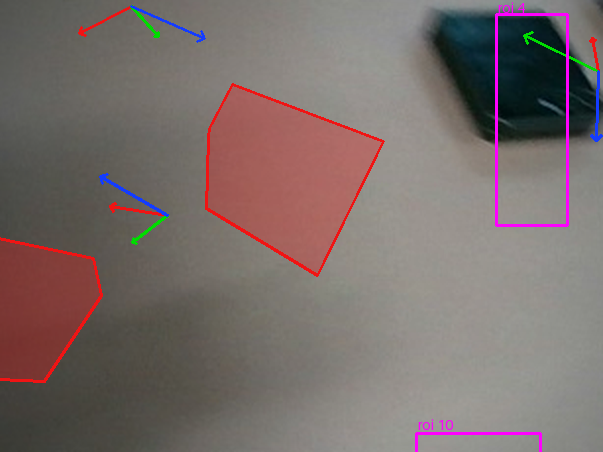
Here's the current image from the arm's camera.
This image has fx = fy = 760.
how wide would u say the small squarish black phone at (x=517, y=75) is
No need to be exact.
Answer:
roughly 7 centimeters
